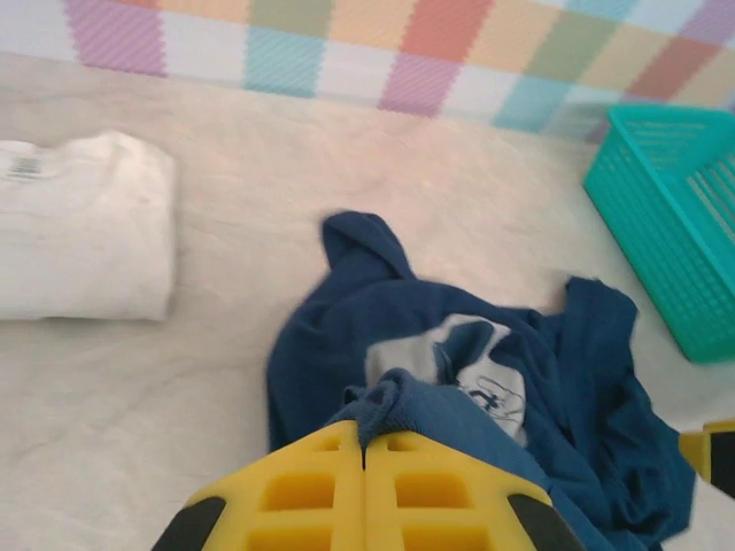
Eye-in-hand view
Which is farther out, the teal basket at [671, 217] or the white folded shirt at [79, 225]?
Looks like the teal basket.

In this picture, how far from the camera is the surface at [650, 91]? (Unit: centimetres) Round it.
That's 65 cm.

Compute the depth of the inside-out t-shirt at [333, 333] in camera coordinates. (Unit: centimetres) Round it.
It's 38 cm away.

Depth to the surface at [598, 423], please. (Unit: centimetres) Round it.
The depth is 41 cm.

